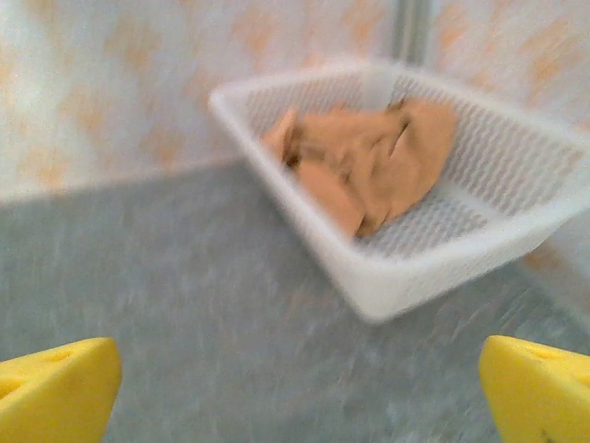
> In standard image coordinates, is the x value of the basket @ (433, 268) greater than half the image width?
Yes
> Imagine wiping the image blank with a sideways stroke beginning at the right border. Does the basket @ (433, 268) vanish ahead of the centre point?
Yes
